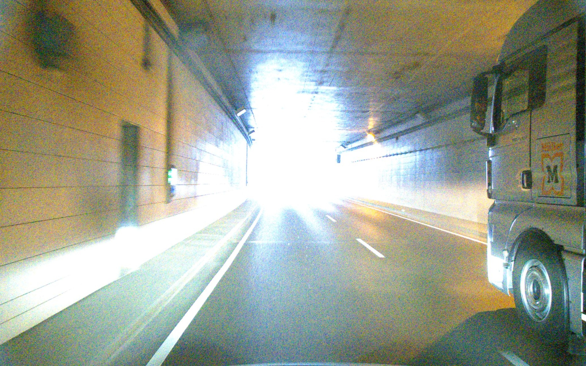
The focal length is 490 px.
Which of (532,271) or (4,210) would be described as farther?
(532,271)

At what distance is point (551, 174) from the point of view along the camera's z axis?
4732 mm

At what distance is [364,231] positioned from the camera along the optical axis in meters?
15.2

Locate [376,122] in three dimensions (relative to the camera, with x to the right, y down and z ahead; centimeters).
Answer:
(451, -314, 2813)

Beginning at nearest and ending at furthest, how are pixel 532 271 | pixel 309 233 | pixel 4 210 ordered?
pixel 4 210 < pixel 532 271 < pixel 309 233

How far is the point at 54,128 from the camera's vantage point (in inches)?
191

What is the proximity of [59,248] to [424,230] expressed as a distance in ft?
39.9

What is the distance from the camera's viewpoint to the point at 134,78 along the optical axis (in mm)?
7314

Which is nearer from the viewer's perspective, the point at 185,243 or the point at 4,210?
the point at 4,210

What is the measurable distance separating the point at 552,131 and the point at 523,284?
5.10 ft

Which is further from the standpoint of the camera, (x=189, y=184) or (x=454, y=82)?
(x=454, y=82)

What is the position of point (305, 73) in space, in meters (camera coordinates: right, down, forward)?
(0.25, -3.15, 15.19)

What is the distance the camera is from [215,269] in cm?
858

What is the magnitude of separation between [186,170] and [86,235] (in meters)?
5.81

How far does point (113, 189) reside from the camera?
647cm

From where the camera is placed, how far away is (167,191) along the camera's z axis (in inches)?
376

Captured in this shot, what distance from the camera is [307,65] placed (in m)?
14.2

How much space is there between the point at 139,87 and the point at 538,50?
5.54m

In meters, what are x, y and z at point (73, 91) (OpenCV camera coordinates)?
(-2.42, -0.91, 5.30)

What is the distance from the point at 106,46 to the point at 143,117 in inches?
70.5

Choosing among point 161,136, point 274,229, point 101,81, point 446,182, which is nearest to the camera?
point 101,81

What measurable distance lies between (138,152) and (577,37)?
6.57 m

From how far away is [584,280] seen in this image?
418 cm
